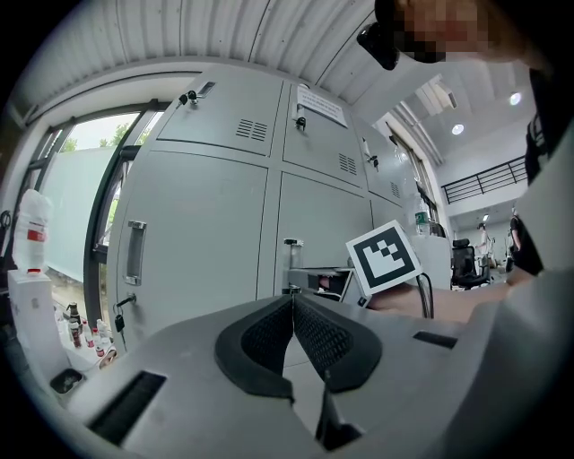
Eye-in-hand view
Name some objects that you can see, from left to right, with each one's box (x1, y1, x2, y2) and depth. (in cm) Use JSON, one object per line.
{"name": "grey metal cabinet", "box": [277, 173, 373, 268], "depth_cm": 30.2}
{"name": "grey metal cabinet", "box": [283, 84, 364, 186], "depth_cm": 35.4}
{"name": "white fiducial marker cube", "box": [346, 221, 422, 295], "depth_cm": 12.7}
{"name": "grey metal cabinet", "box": [353, 117, 402, 205], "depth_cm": 44.7}
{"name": "grey metal cabinet", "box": [370, 196, 405, 228], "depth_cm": 40.8}

